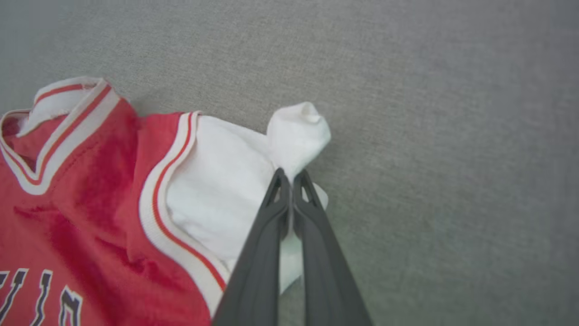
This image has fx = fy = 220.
So how much further back is point column 360, row 137 than point column 428, row 262, then? Answer: It's 2.4 centimetres farther away.
which is deeper point column 140, row 47 or point column 305, row 216 Answer: It's point column 140, row 47.
distance from camera to point column 124, row 133? Answer: Its depth is about 14.5 centimetres.
Are the camera and point column 391, row 56 separated by more than 35 centimetres? (yes/no) Answer: no
Now find how far point column 360, row 137 is from point column 428, row 262. Answer: My estimate is 7.6 centimetres.
